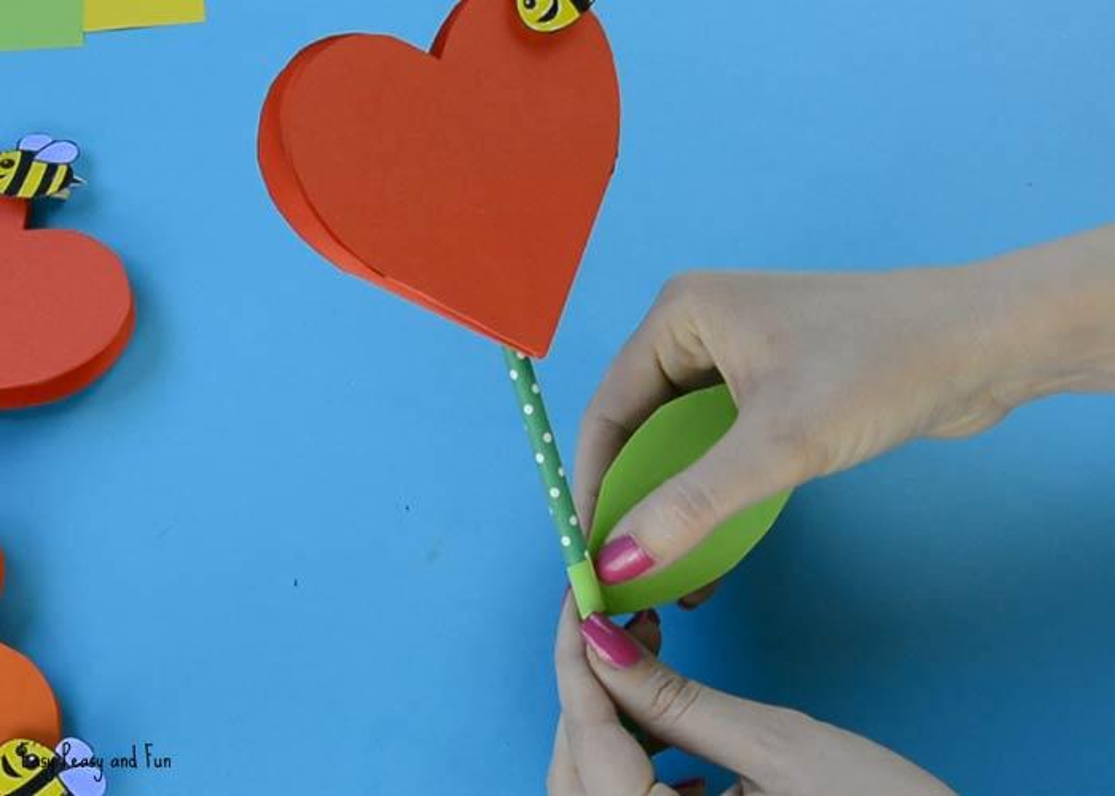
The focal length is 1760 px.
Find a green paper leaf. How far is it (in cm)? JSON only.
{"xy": [657, 468], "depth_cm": 43.9}
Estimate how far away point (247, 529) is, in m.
0.490
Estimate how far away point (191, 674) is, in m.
0.474
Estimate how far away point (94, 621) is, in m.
0.481
